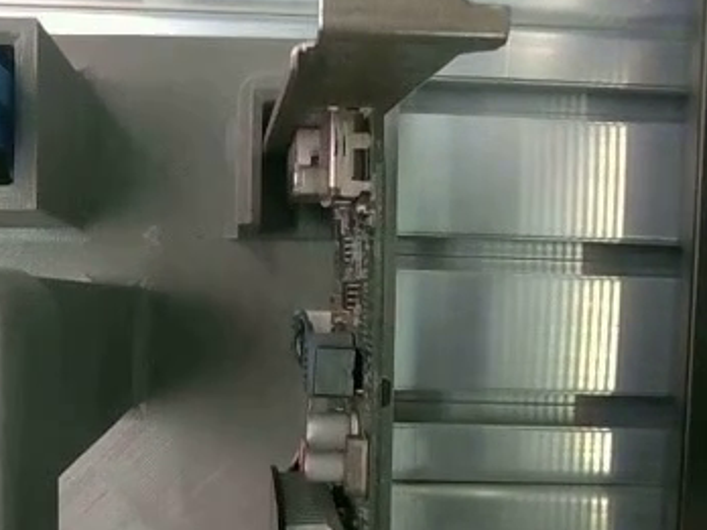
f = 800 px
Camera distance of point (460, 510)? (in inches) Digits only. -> 8.2
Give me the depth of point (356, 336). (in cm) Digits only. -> 13.2
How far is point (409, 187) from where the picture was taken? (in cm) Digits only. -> 21.0
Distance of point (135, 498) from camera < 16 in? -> yes
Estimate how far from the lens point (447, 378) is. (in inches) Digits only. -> 8.3
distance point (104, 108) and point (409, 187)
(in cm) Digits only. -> 7.9
